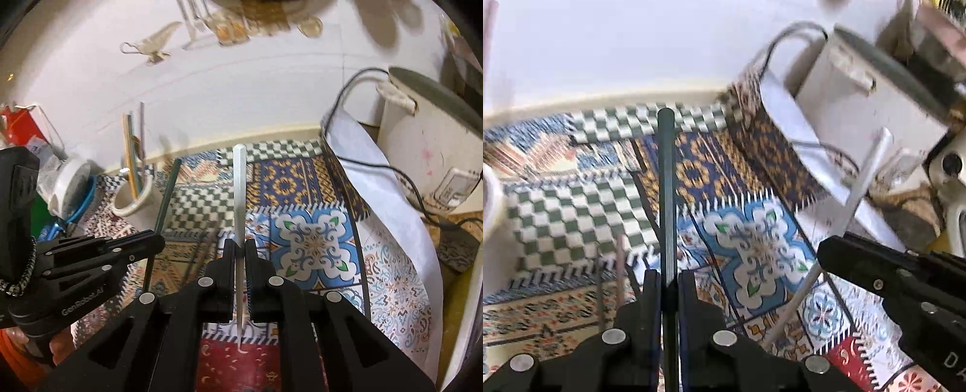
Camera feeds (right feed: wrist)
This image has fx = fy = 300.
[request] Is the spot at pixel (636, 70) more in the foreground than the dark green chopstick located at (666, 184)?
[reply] No
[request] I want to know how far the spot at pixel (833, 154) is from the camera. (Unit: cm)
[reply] Close to 41.4 cm.
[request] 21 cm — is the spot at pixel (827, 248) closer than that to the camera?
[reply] Yes
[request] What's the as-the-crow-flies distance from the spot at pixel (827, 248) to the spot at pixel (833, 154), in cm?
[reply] Looks like 30.0 cm.
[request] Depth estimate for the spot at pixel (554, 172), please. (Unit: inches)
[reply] Roughly 11.3 in.
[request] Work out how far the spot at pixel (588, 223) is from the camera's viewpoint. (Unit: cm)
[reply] Depth: 26.7 cm.
